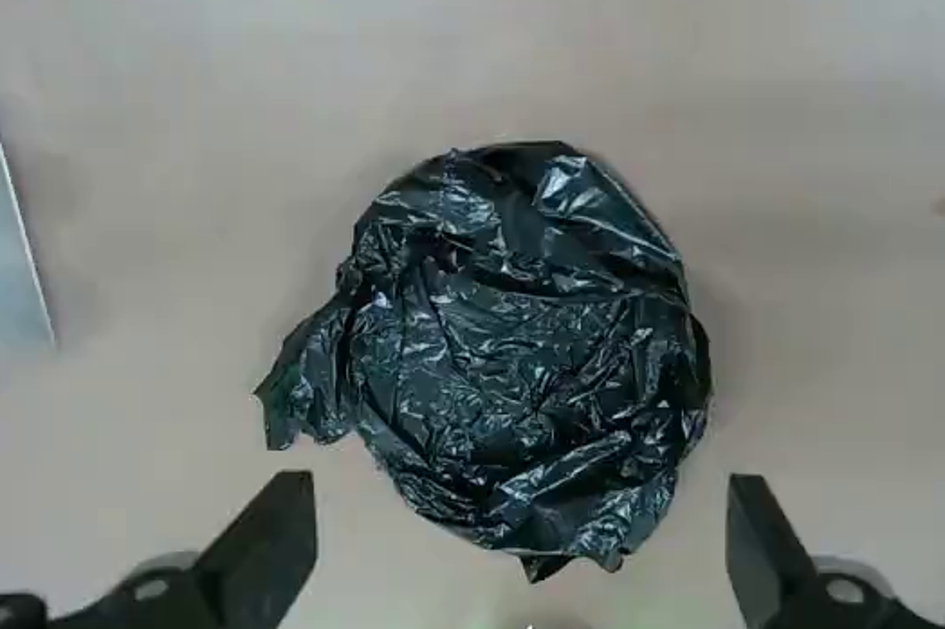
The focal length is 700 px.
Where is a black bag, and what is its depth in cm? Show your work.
Pixel: (509, 343)
Edges: (347, 259), (699, 438)
Size in pixels = sqrt((699 - 347)**2 + (438 - 259)**2) = 395 px
True size ~ 33.1 cm
Depth = focal length * true size / size in pixels = 700 * 33.1 / 395 = 58.7 cm
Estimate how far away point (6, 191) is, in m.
0.582
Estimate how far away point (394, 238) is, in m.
0.543
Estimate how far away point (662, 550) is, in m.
0.695
